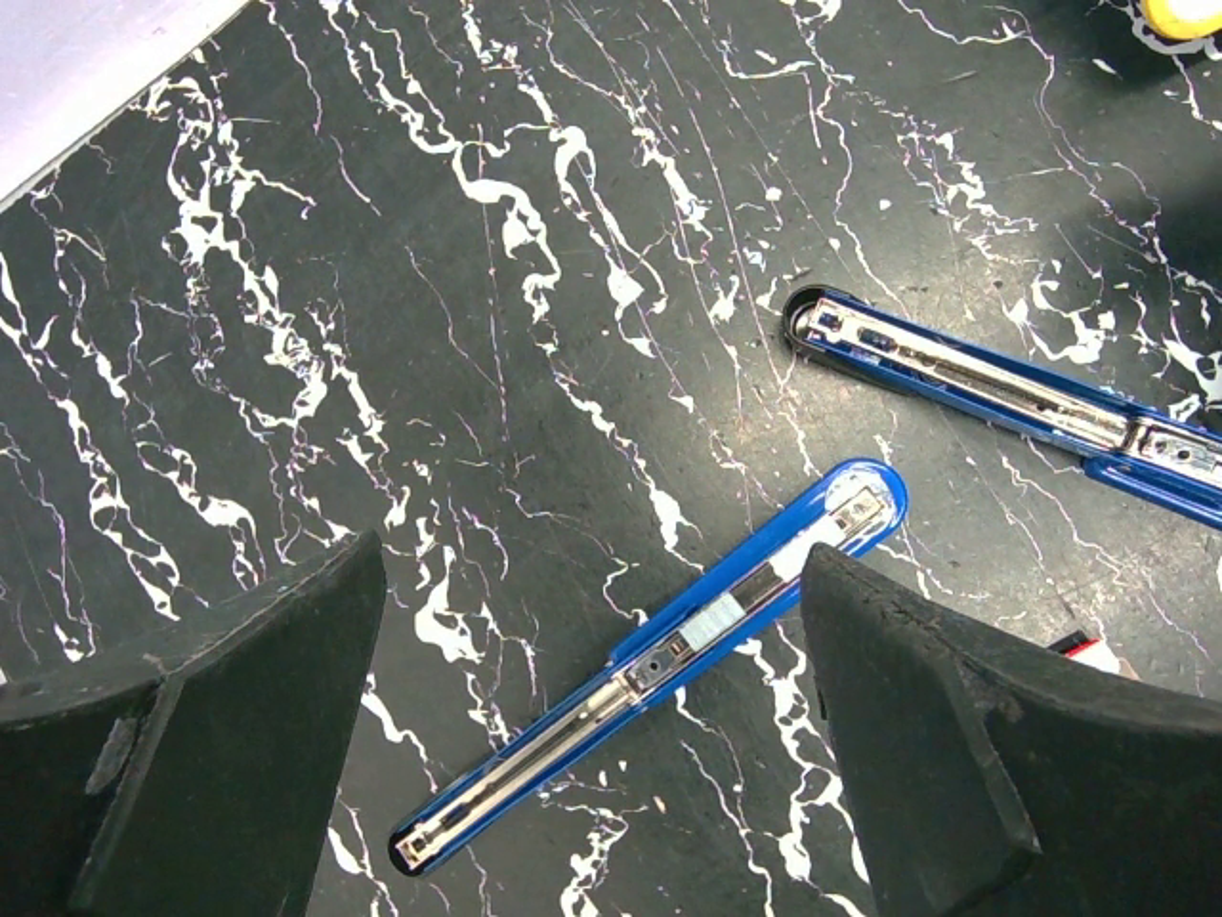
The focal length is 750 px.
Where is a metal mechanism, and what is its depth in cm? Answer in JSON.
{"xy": [860, 501], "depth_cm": 31.7}
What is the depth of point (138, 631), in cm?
41.2
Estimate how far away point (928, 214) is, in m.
0.326
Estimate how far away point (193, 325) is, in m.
0.409
